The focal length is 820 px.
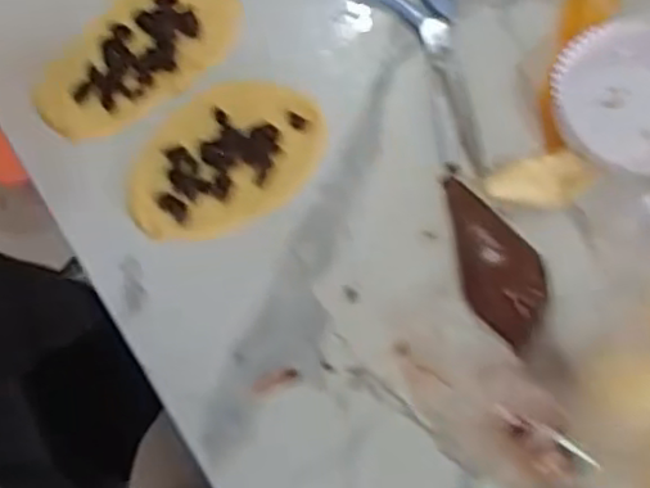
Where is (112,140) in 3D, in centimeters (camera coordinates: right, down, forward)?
(-14.3, -7.0, 55.8)

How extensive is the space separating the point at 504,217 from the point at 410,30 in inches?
5.86

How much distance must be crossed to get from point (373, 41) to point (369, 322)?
0.643ft

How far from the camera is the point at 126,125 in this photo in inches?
22.06

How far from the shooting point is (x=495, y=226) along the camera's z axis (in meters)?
0.531

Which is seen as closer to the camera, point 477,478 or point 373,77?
point 477,478

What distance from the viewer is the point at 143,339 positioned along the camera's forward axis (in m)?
0.529

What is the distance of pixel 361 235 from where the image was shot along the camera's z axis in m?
0.543

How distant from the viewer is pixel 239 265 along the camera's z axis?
1.768 feet

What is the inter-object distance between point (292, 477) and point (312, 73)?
0.269 m

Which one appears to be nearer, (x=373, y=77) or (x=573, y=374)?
(x=573, y=374)

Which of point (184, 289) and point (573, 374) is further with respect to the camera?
point (184, 289)

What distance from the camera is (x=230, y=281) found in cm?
53.6

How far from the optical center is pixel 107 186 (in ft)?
1.791

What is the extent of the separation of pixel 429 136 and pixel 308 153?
0.270 feet

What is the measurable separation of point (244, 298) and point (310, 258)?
0.050 m

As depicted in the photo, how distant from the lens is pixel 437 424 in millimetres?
515

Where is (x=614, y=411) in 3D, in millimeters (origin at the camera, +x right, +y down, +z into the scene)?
(168, 97, 466)

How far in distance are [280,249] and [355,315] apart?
0.065m

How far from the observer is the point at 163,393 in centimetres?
52.1

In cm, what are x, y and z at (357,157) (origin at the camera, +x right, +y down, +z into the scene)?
(2.3, -5.9, 55.3)
